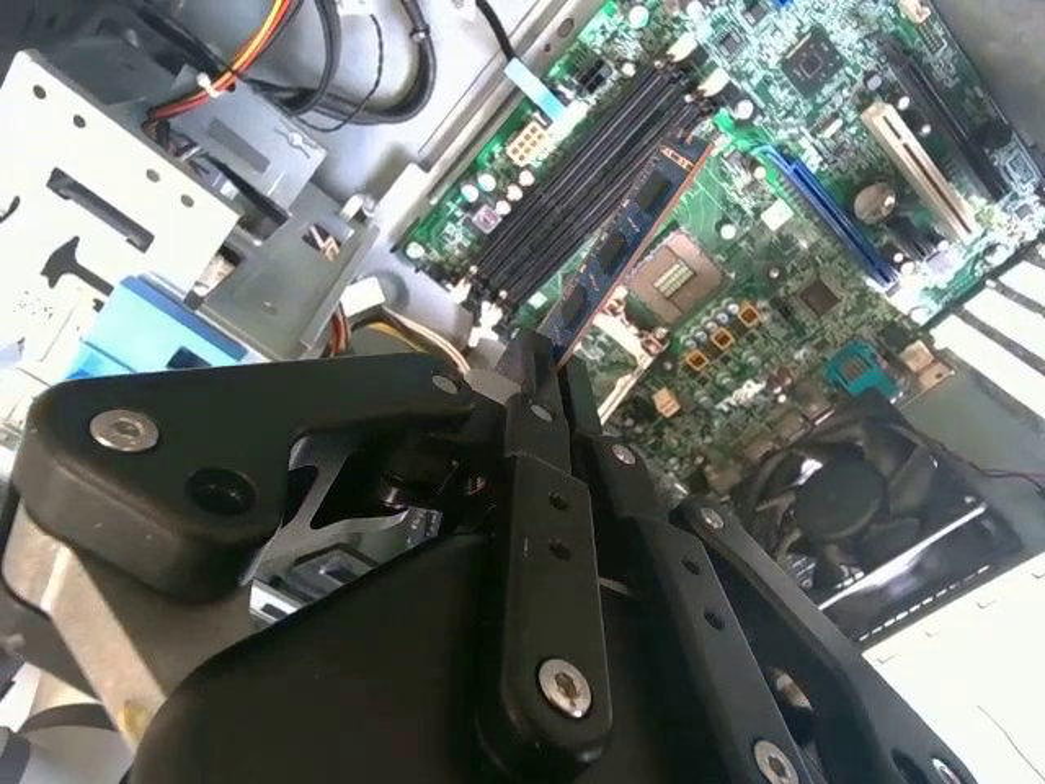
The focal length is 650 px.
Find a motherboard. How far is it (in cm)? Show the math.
Position in the image: (866, 183)
Endpoints: (570, 47), (948, 371)
Apparent size = sqrt((948 - 570)**2 + (371 - 47)**2) = 498 px
Physical size ~ 25.3 cm
Distance = focal length * physical size / apparent size = 650 * 25.3 / 498 = 33.0 cm
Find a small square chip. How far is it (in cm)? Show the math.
Position in the image: (813, 61)
Endpoints: (797, 46), (830, 79)
Apparent size = sqrt((830 - 797)**2 + (79 - 46)**2) = 47 px
Physical size ~ 2.2 cm
Distance = focal length * physical size / apparent size = 650 * 2.2 / 47 = 30.4 cm
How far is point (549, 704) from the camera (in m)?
0.061
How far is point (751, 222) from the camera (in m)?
0.330
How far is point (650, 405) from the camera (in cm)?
38.4
